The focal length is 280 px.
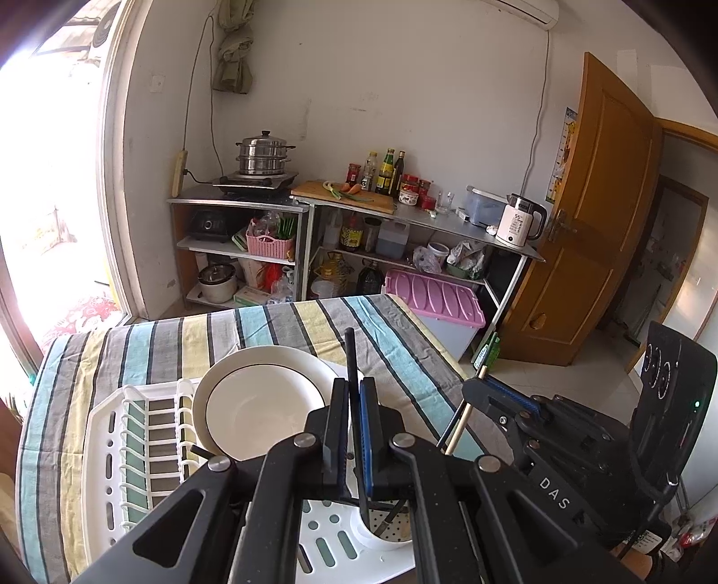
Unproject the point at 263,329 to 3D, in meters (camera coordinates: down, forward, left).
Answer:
(0.025, 0.432, 0.150)

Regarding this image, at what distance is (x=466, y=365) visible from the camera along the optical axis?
4.849ft

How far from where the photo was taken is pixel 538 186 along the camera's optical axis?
4.231ft

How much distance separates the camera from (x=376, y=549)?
19.1 centimetres

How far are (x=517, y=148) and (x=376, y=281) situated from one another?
3.921ft

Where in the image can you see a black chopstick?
(350, 348)

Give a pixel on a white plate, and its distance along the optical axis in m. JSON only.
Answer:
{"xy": [265, 395], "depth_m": 0.271}

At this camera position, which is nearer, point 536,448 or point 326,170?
point 536,448

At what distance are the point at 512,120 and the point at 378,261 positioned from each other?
3.942ft

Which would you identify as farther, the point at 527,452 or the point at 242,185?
the point at 242,185

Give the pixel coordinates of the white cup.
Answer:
(386, 537)

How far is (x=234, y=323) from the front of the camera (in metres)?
0.428

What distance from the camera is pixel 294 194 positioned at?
1.060m

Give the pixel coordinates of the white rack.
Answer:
(106, 449)

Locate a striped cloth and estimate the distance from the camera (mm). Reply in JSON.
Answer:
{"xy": [287, 324], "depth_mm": 455}

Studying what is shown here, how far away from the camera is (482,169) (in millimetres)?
1290

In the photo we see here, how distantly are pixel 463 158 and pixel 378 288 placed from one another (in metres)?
0.915

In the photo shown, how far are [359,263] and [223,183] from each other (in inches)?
35.02

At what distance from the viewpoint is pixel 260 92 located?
1118 millimetres

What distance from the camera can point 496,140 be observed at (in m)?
1.178

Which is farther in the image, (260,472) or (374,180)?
(374,180)

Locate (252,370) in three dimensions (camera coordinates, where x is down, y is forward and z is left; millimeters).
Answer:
(60, 274, 109)
